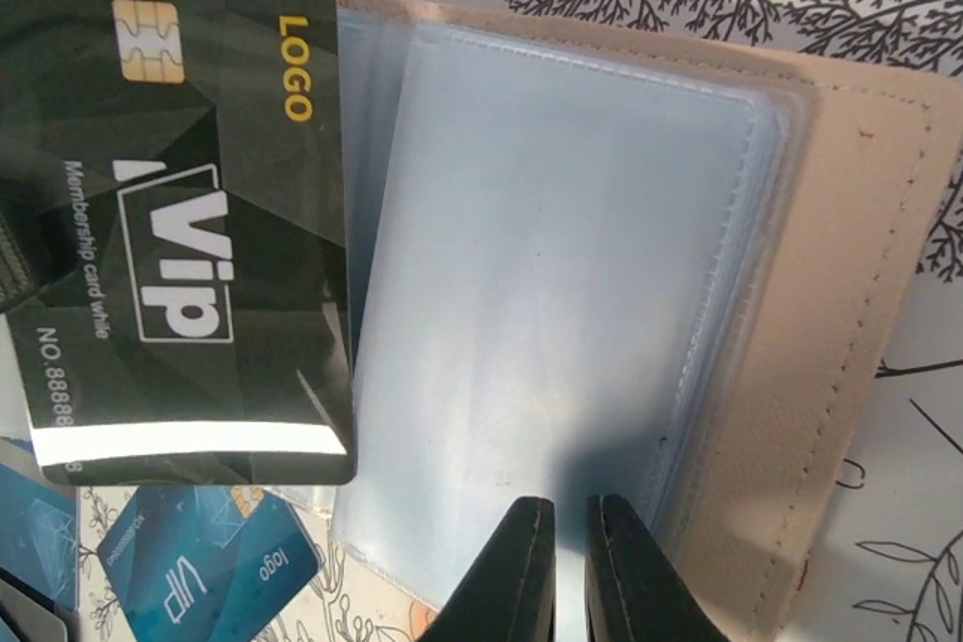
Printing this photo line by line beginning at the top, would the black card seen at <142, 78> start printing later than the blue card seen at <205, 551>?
no
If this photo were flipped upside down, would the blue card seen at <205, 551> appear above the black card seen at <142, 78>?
yes
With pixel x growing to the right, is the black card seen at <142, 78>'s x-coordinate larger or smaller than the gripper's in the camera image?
smaller
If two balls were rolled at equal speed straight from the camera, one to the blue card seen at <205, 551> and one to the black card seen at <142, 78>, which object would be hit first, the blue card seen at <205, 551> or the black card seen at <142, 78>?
the black card
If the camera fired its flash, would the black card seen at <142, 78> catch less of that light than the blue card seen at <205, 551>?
no
